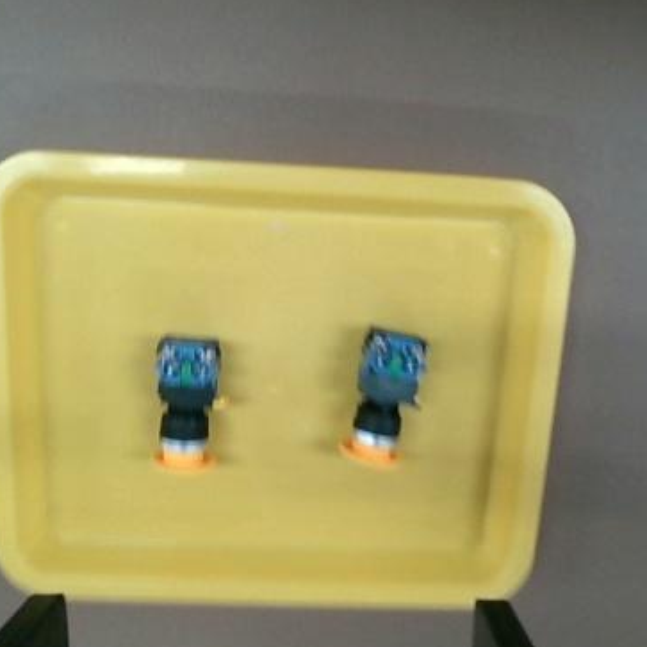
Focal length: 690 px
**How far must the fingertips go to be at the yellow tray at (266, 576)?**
285 millimeters.

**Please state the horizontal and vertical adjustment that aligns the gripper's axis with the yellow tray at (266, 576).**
Left: 23 millimeters; down: 107 millimeters.

